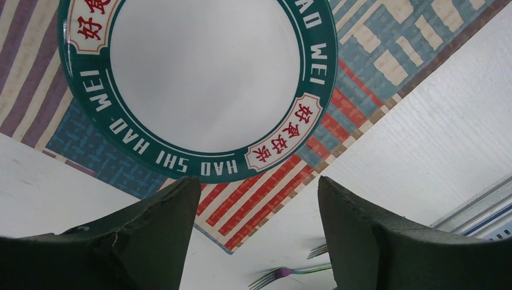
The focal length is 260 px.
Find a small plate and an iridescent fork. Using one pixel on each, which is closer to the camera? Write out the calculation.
Small plate: at (201, 75), depth: about 21.1 cm
Iridescent fork: at (281, 272), depth: about 36.3 cm
Depths: 21.1 < 36.3
Closer to the camera: small plate
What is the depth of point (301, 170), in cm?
26.8
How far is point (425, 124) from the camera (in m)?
0.26
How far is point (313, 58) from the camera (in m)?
0.20
